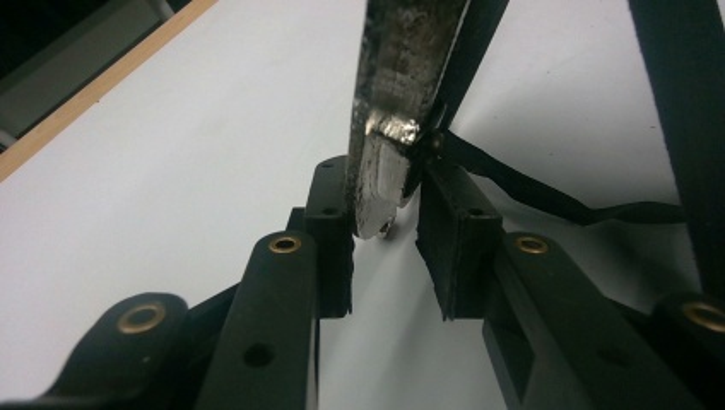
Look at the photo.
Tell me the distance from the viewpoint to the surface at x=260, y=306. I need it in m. about 0.061 m
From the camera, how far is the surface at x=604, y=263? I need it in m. about 0.123 m
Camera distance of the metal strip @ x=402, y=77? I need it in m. about 0.067 m
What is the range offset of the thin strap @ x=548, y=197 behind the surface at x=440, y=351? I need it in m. about 0.022 m
